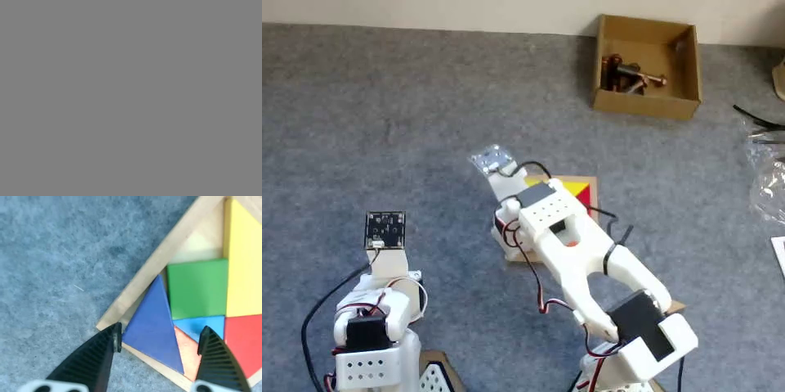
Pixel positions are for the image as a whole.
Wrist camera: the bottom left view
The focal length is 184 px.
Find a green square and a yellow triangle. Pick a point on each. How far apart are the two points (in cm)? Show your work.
Green square: pixel (196, 288), depth ≈ 11.3 cm
Yellow triangle: pixel (243, 257), depth ≈ 10.7 cm
Offset across the image ≈ 3.1 cm
Depth offset = 11.3 − 10.7 = 0.6 cm
Total distance = √(offset across the image² + depth offset²) = √(3.1² + 0.6²) = 3.2 cm
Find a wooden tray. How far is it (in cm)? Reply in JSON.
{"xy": [160, 253], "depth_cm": 10.9}
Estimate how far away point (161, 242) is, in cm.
10.8
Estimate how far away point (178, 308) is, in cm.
11.7
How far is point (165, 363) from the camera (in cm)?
11.5
